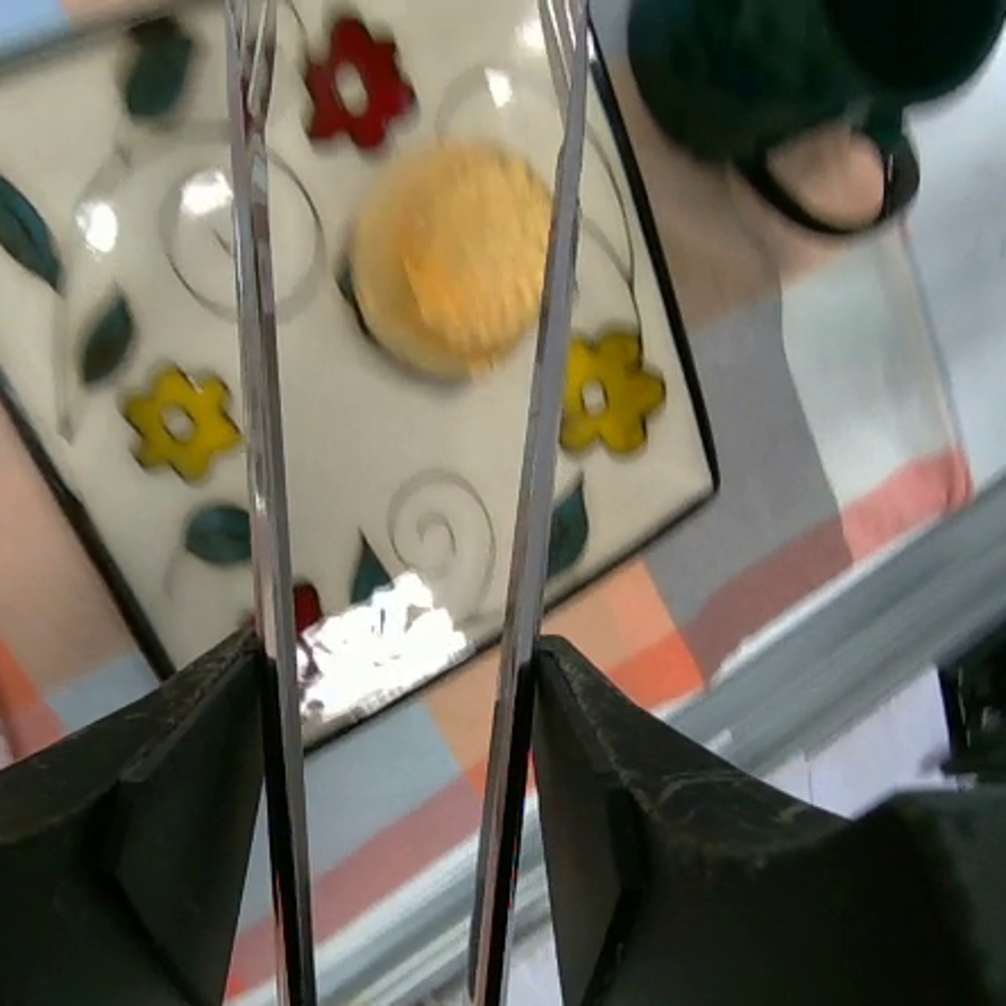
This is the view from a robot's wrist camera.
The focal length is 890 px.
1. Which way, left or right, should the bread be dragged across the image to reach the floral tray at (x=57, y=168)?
left
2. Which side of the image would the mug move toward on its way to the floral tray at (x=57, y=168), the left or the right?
left
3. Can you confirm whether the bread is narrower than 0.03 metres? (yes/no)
no
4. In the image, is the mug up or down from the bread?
up
